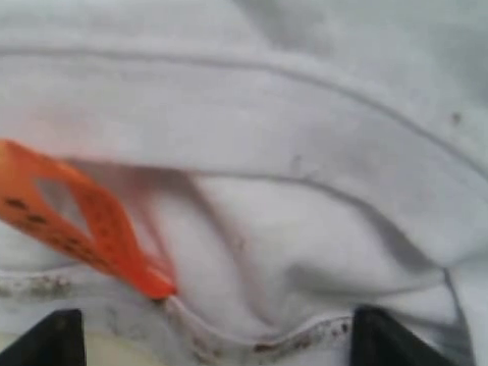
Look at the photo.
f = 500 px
### up or down, gripper frame, gripper line to the orange tag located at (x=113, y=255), how far
Answer in a sentence.
In the gripper's frame, the orange tag sits relative to its pointing line, up or down, at 3.6 cm up.

### How far to the left or right of where the gripper is pointing is the orange tag? Answer in a sentence.
The left-right offset of the orange tag with respect to the end effector is 1.9 cm left.

